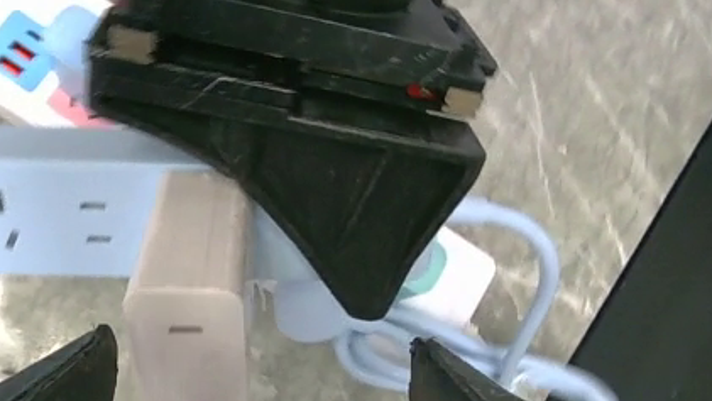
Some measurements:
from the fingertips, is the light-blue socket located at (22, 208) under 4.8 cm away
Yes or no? no
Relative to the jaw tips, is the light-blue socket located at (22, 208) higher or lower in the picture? higher
